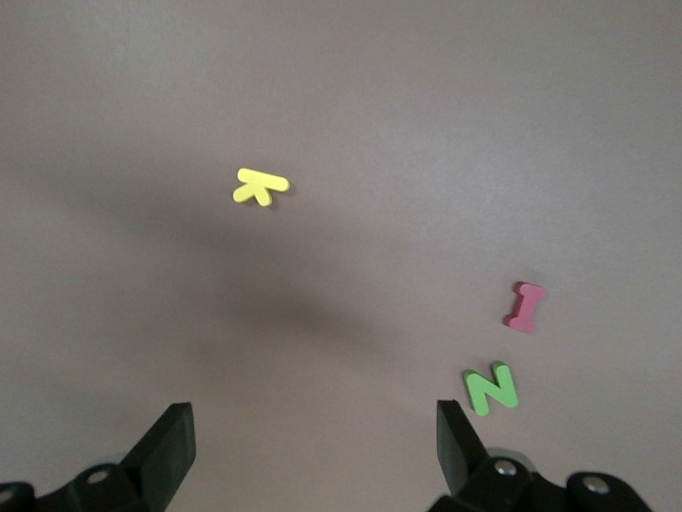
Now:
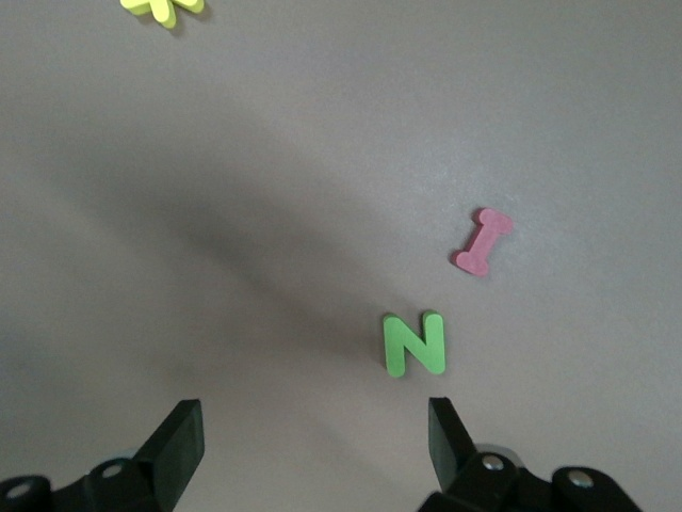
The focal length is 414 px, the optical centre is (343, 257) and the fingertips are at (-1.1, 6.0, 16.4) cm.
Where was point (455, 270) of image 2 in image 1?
[510, 330]
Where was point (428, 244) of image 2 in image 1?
[486, 314]
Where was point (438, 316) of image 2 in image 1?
[505, 366]
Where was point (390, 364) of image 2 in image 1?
[477, 406]
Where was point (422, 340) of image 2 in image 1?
[496, 385]
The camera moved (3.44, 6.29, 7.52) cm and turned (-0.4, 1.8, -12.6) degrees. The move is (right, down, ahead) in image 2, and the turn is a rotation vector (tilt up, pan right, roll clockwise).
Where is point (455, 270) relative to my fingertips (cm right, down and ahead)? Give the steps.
In image 1: (510, 330)
Lens distortion: small
Without the rotation = (510, 330) rotated by (0.4, -1.8, 12.6) degrees = (476, 359)
Disparity in y = 359 - 270 = 89 px
Pixels from centre = 359 - 257 = 102 px
Depth = (focal length * move down - pixels from centre * move ahead) / disparity = (414 * 6.29 - 102 * 7.52) / 89 = (2604.06 - 767.04) / 89 = 1837.02 / 89 = 20.6 cm
Right of the camera = (x - centre x) * depth / focal length = (455 - 343) * 20.6 / 414 = 5.6 cm
Down from the camera = (y - centre y) * depth / focal length = (270 - 257) * 20.6 / 414 = 0.6 cm
From the fingertips = (right, down, depth) - fingertips = (5.6, 0.6, 20.6) - (-1.1, 6.0, 16.4) = (6.7, -5.4, 4.2) cm
Would closing now pinch that exact spot? no
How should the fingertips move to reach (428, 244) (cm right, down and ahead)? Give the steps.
In image 1: (486, 314)
Lens distortion: small
Without the rotation = (486, 314) rotated by (0.4, -1.8, 12.6) degrees = (456, 339)
Disparity in y = 339 - 244 = 95 px
Pixels from centre = 339 - 257 = 82 px
Depth = (focal length * move down - pixels from centre * move ahead) / disparity = (414 * 6.29 - 82 * 7.52) / 95 = (2604.06 - 616.64) / 95 = 1987.42 / 95 = 20.9 cm
Right of the camera = (x - centre x) * depth / focal length = (428 - 343) * 20.9 / 414 = 4.3 cm
Down from the camera = (y - centre y) * depth / focal length = (244 - 257) * 20.9 / 414 = -0.7 cm
From the fingertips = (right, down, depth) - fingertips = (4.3, -0.7, 20.9) - (-1.1, 6.0, 16.4) = (5.4, -6.7, 4.5) cm
Would closing now pinch that exact spot? no
